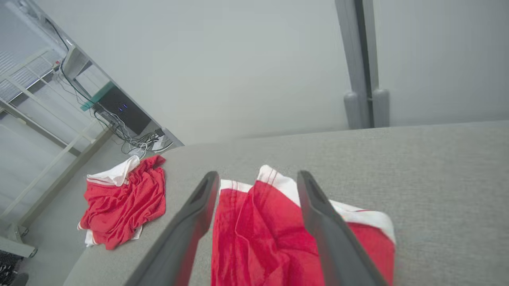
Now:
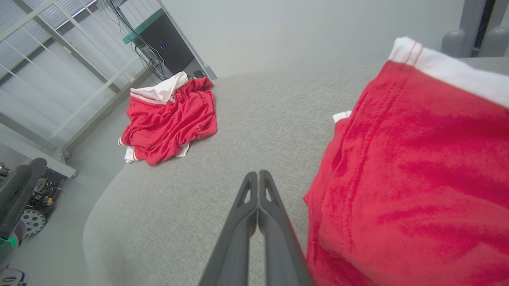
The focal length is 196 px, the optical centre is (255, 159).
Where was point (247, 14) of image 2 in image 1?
[193, 89]
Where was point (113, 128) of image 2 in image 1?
[75, 194]
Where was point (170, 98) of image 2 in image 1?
[124, 181]
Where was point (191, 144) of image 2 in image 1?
[143, 226]
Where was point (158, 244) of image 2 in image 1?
out of view
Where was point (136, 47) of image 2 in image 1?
[95, 113]
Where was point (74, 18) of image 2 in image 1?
[28, 90]
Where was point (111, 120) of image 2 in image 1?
[71, 185]
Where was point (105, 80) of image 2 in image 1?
[64, 145]
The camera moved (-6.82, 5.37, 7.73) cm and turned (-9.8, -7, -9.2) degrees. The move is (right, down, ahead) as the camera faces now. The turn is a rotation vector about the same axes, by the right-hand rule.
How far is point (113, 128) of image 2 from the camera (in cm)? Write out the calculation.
Match in image 1: (75, 194)
Lens distortion: too large to triangulate
Depth by eye: about 195.0 cm
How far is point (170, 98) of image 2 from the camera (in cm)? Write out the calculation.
Match in image 1: (124, 181)
Lens distortion: small
With the camera's turn undone = (124, 181) rotated by (9.8, 7, 9.2) degrees = (157, 129)
Disparity in y = 129 - 98 = 31 px
Pixels from centre = 129 - 159 = -30 px
Depth = (focal length * move down - pixels from centre * move ahead) / disparity = (196 * 5.37 - (-30) * 7.73) / 31 = (1052.52 - (-231.9)) / 31 = 1284.42 / 31 = 41.4 cm
